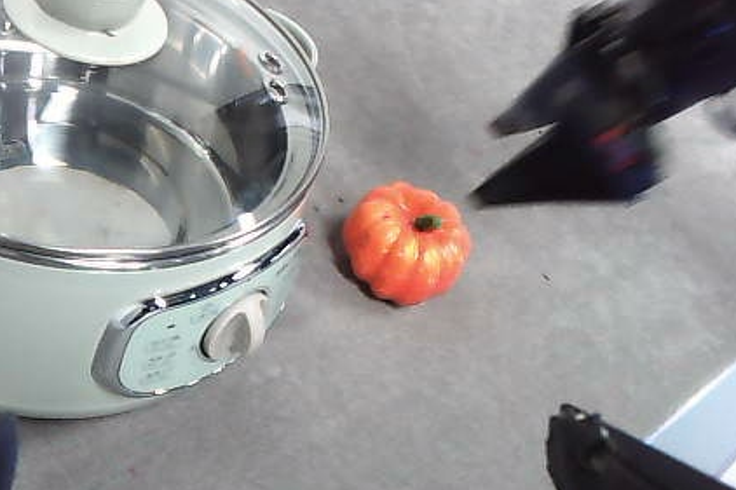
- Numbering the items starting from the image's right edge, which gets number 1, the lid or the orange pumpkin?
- The orange pumpkin
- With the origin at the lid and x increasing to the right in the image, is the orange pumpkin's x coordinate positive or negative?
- Positive
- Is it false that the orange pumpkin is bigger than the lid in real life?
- Yes
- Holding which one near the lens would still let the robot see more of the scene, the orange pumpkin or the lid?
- The orange pumpkin
